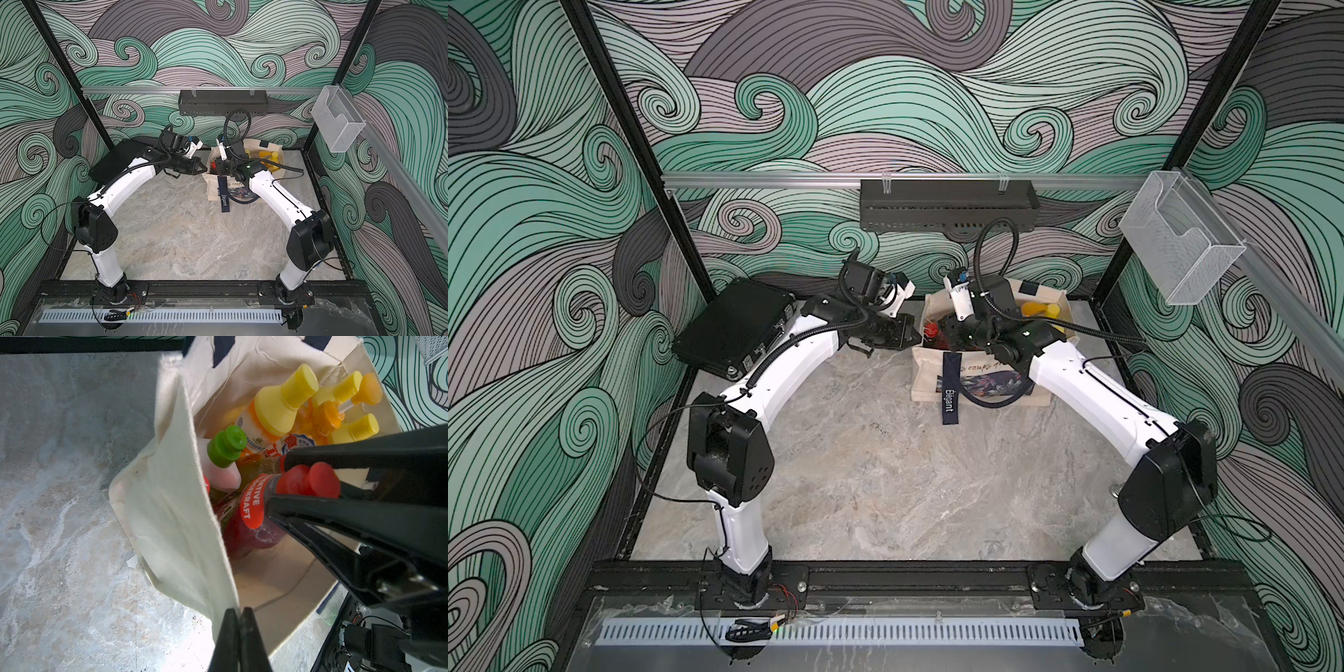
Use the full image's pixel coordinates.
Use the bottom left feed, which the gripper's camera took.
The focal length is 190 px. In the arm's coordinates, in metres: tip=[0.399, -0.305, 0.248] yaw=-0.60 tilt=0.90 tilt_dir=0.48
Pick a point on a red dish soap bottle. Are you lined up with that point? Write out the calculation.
Red dish soap bottle: pixel (251, 537)
Going straight down, the gripper lands at: (219, 607)
Gap right in the image ≈ 0.044 m
Gap up in the image ≈ 0.047 m
Image right, in the arm's axes = (cos(yaw), sin(yaw)) = (cos(-0.60), sin(-0.60)) = (0.825, -0.565)
Image up, in the arm's axes = (-sin(yaw), cos(yaw)) = (0.565, 0.825)
Move = gap right × image right + gap up × image up = 0.044 × (0.825, -0.565) + 0.047 × (0.565, 0.825) = (0.063, 0.014) m
Goal = tip + move = (0.399, -0.305) + (0.063, 0.014) = (0.462, -0.291) m
Distance to move = √(0.063² + 0.014²) = 0.065 m
Lined up (within 0.02 m)? 0.065 ≥ 0.02, so no
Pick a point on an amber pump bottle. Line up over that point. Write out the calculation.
Amber pump bottle: pixel (328, 414)
Going straight down, the gripper lands at: (219, 607)
Gap right in the image ≈ 0.146 m
Gap up in the image ≈ 0.196 m
Image right, in the arm's axes = (cos(yaw), sin(yaw)) = (cos(-0.60), sin(-0.60)) = (0.825, -0.565)
Image up, in the arm's axes = (-sin(yaw), cos(yaw)) = (0.565, 0.825)
Move = gap right × image right + gap up × image up = 0.146 × (0.825, -0.565) + 0.196 × (0.565, 0.825) = (0.231, 0.079) m
Goal = tip + move = (0.399, -0.305) + (0.231, 0.079) = (0.630, -0.226) m
Distance to move = √(0.231² + 0.079²) = 0.244 m
Lined up before the move (within 0.02 m)? 0.244 ≥ 0.02, so no
